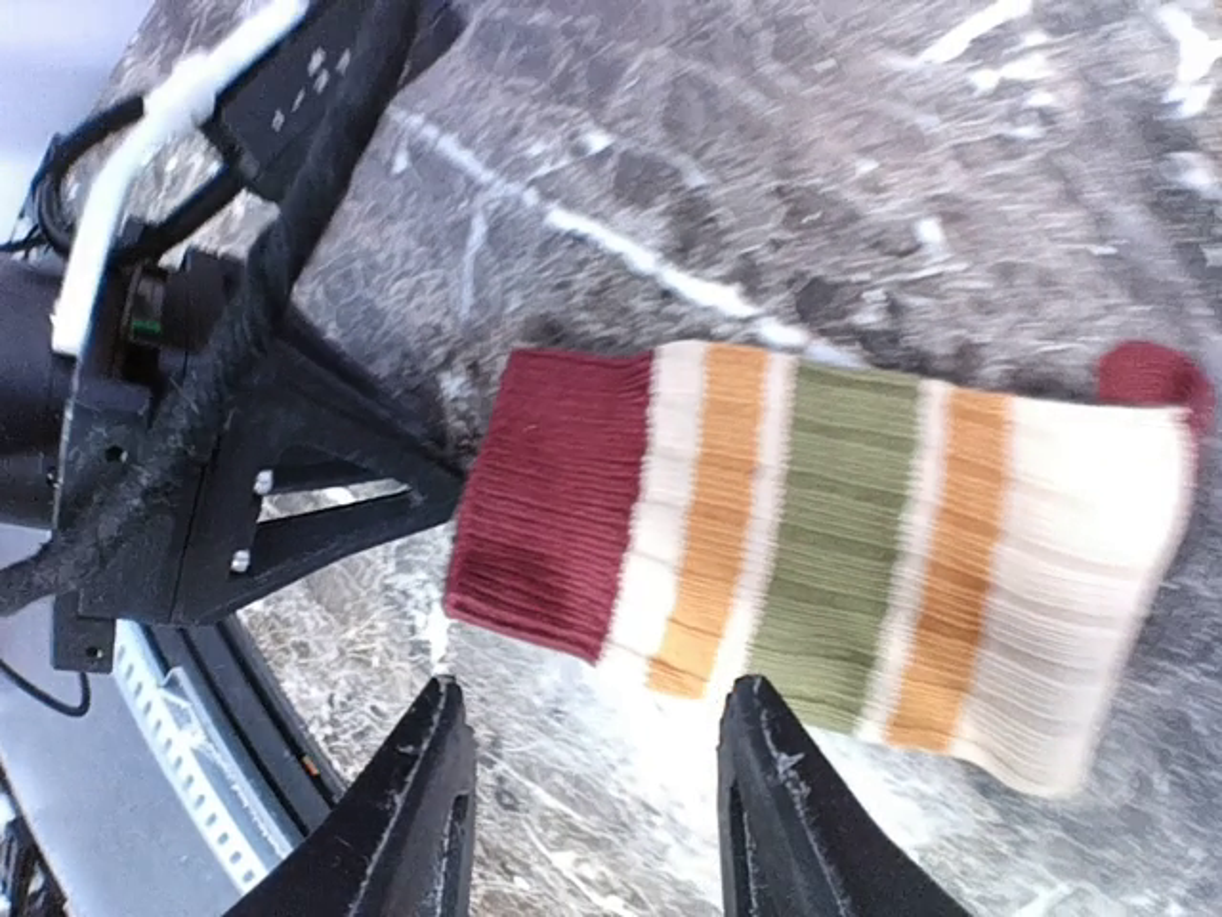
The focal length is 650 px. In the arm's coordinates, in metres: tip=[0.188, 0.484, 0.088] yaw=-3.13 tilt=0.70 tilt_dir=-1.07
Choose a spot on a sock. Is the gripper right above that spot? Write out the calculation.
Sock: pixel (936, 558)
Going straight down, the gripper lands at: (696, 702)
Error right in the picture ≈ 0.059 m
Error up in the picture ≈ 0.034 m
Picture right, in the arm's axes = (cos(yaw), sin(yaw)) = (cos(-3.13), sin(-3.13)) = (-1.000, -0.012)
Picture up, in the arm's axes = (-sin(yaw), cos(yaw)) = (0.012, -1.000)
Move = error right · picture right + error up · picture up = 0.059 · (-1.000, -0.012) + 0.034 · (0.012, -1.000) = (-0.059, -0.035) m
Target = tip + move = (0.188, 0.484) + (-0.059, -0.035) = (0.129, 0.449) m
Length of the move = √((-0.059)² + (-0.035)²) = 0.069 m
Lined up (within 0.02 m)? 0.069 ≥ 0.02, so no
